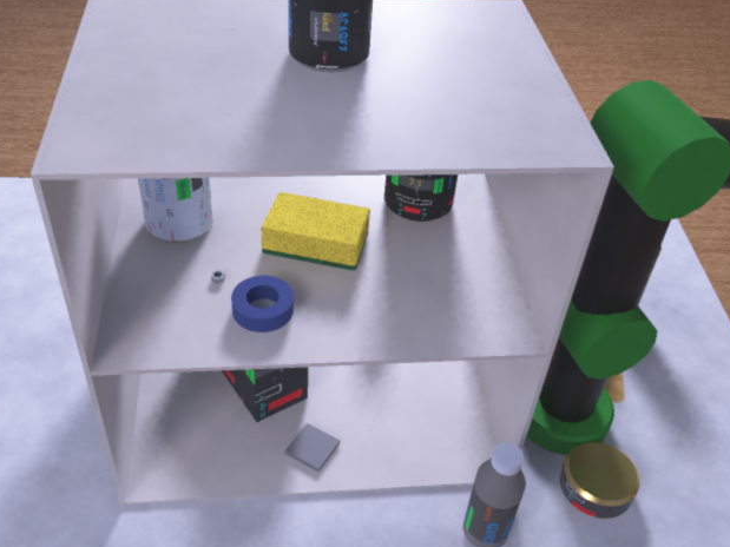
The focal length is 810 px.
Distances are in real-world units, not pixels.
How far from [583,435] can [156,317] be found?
0.511 m

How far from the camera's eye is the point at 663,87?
0.747 m

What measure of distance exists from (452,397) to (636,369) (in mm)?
261

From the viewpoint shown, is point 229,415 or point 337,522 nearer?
point 337,522

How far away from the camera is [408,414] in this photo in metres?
1.001

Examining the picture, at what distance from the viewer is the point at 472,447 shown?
971 mm

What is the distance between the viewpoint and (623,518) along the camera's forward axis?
3.017 feet

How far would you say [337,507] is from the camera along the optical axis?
2.978ft

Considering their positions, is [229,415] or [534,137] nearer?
[534,137]

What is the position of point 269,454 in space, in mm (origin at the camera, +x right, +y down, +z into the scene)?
(-111, 211, 947)

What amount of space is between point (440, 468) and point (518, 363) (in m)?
0.164

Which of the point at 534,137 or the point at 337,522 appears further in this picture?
the point at 337,522

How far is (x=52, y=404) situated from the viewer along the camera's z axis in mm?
987

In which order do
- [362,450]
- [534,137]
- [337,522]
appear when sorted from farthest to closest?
[362,450], [337,522], [534,137]

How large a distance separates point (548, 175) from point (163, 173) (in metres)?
0.367

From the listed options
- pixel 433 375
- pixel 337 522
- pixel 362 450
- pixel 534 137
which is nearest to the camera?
pixel 534 137

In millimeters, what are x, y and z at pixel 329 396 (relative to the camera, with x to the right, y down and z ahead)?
(-44, 154, 1014)

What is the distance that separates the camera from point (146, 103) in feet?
2.187

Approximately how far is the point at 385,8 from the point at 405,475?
0.515 meters

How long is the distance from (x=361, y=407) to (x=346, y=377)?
5.0 centimetres

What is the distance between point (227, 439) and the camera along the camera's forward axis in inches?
37.76

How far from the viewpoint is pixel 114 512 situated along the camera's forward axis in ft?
2.912

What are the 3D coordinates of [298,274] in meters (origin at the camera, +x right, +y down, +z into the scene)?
(-0.069, 0.001, 0.851)
